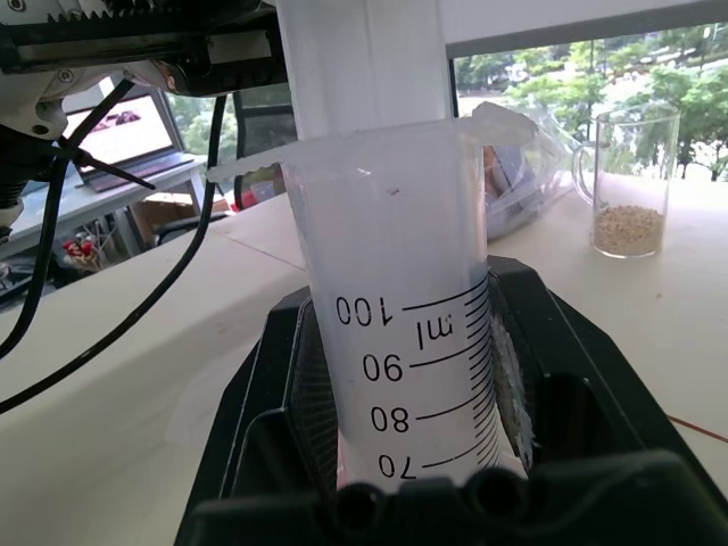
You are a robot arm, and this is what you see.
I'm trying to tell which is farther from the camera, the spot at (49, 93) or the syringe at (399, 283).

the spot at (49, 93)

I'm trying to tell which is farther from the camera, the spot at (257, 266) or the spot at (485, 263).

the spot at (257, 266)

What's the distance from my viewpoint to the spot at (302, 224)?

3.0 inches

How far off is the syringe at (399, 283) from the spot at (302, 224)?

0.8 inches

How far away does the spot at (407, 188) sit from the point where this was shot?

2.7 inches

